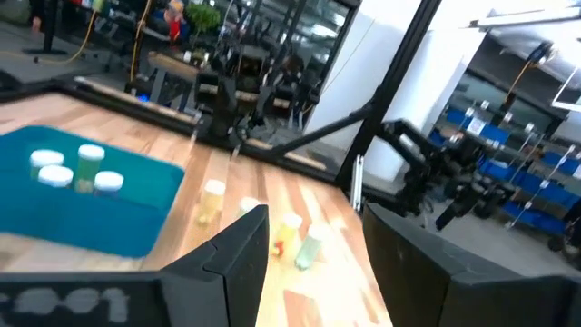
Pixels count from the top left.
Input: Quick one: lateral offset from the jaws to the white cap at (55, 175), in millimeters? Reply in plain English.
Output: 246 mm to the left, roughly.
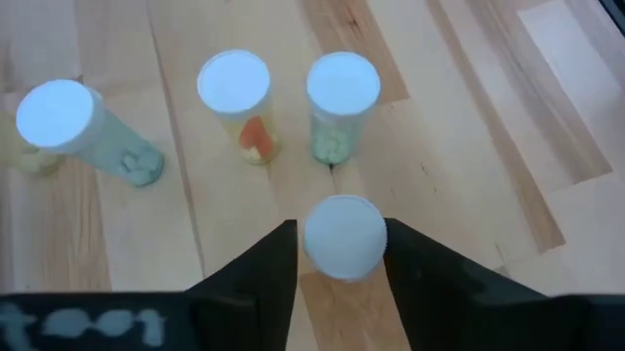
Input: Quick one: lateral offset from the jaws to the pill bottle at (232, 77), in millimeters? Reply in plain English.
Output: 40 mm to the left, roughly.
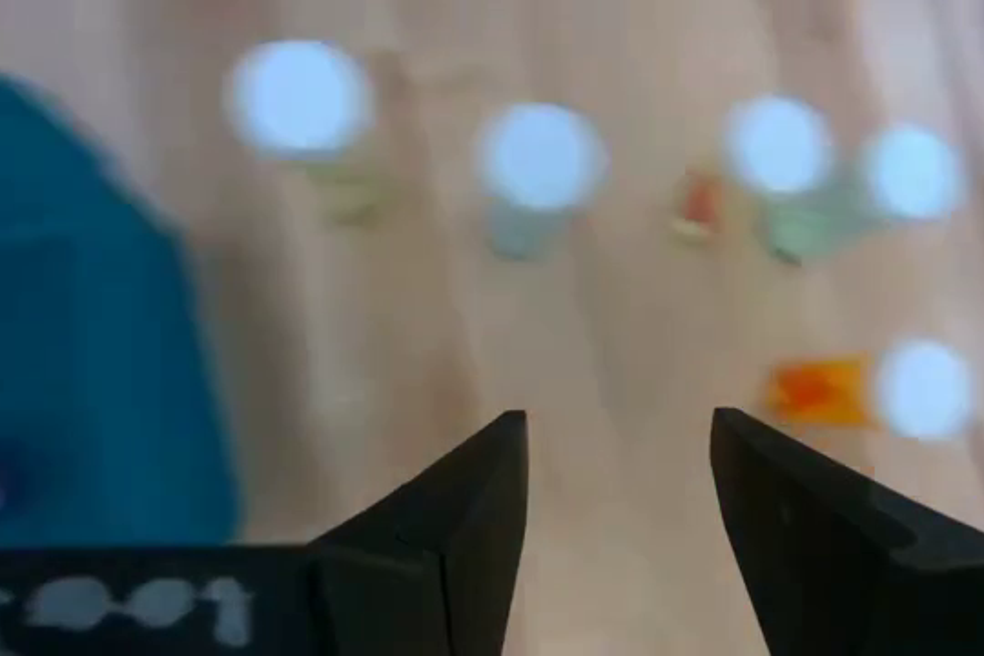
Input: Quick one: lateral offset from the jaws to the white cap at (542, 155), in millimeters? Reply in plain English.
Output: 18 mm to the left, roughly.
